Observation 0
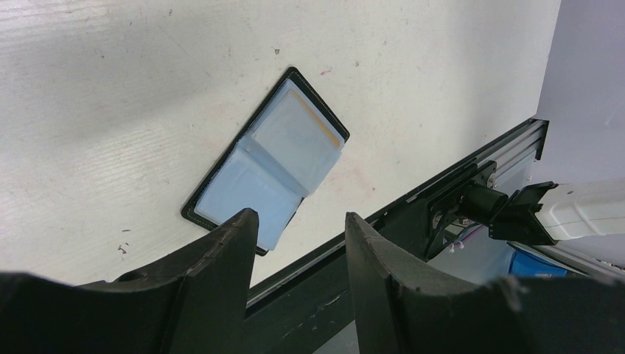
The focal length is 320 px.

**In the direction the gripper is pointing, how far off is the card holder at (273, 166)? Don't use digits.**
Eleven centimetres.

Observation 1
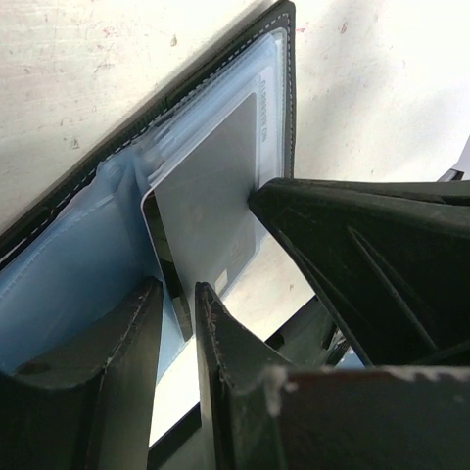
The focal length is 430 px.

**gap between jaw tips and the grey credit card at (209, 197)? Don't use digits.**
Three centimetres.

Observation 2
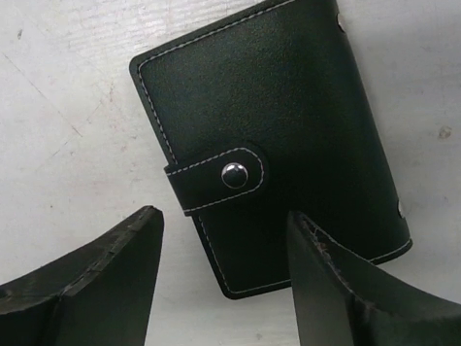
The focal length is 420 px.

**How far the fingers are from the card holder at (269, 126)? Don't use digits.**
Four centimetres.

